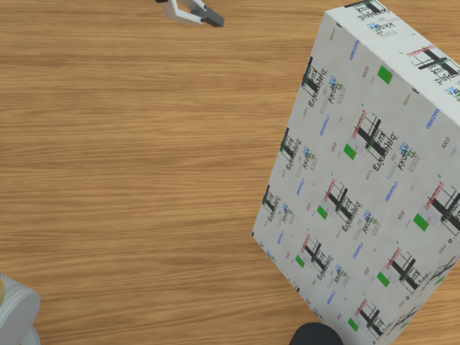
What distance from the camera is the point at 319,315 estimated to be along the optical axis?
2.094 feet

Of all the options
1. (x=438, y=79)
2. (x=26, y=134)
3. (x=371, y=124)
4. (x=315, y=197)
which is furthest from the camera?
(x=26, y=134)

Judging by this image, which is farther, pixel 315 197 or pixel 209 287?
pixel 209 287

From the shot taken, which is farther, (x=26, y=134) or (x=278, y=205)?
(x=26, y=134)

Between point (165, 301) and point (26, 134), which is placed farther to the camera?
point (26, 134)

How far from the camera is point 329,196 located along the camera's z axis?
0.555 meters

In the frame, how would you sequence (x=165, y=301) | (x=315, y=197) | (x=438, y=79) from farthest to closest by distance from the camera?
(x=165, y=301) > (x=315, y=197) > (x=438, y=79)

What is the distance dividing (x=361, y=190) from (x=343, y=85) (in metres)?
0.092

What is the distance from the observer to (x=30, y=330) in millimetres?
544

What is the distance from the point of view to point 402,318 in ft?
1.860

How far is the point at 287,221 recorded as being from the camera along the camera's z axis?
628 mm

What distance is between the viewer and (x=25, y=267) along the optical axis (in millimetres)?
624

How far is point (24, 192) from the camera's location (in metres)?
0.686

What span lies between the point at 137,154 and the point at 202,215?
0.118m

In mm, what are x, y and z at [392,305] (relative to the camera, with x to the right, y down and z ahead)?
(142, 116, 535)

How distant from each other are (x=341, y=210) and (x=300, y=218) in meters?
0.067

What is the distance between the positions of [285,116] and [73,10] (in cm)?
36.4

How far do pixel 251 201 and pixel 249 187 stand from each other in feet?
0.074

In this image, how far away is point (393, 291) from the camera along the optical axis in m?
0.527

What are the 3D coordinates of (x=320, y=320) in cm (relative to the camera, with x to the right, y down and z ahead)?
(9.5, 15.5, 64.0)

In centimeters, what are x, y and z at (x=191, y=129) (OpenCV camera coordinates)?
(-5.0, -5.6, 79.7)

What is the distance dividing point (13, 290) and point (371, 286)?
304 mm

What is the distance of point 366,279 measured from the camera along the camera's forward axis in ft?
1.815
